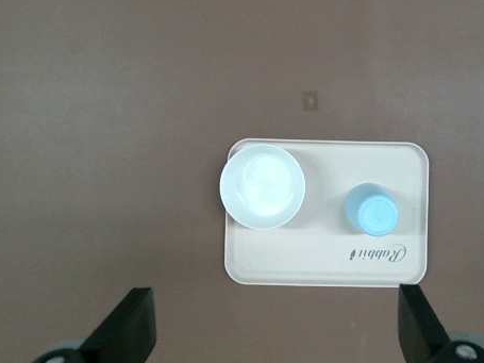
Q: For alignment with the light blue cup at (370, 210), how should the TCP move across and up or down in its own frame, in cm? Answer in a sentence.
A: It's 9.7 cm right and 6.7 cm down.
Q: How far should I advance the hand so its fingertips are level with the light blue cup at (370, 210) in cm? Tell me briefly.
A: Around 37.8 cm forward.
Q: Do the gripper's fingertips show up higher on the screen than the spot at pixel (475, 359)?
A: Yes.
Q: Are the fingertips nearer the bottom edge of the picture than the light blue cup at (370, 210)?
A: Yes.
